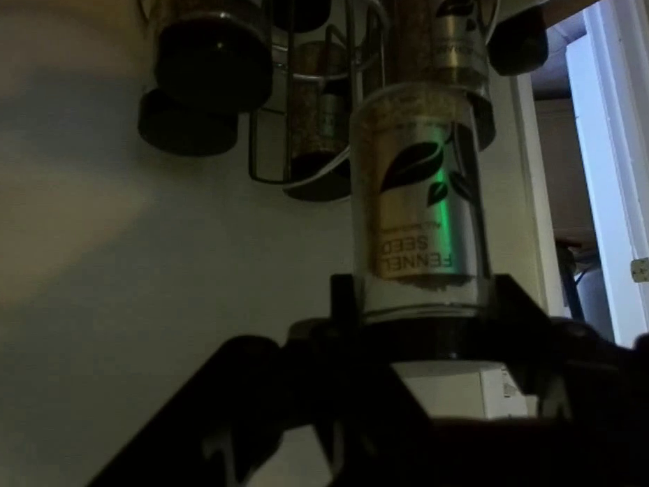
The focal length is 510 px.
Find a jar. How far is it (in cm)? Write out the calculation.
Position in the image: (211, 24)
Opposite edges: (156, 48), (270, 48)
Apparent span = 270 - 156 = 114 px
Real span ≈ 4.1 cm
Distance = focal length · real span / apparent span = 510 · 4.1 / 114 = 18.3 cm
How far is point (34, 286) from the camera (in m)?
0.235
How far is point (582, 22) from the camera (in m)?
1.556
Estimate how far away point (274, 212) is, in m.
0.333
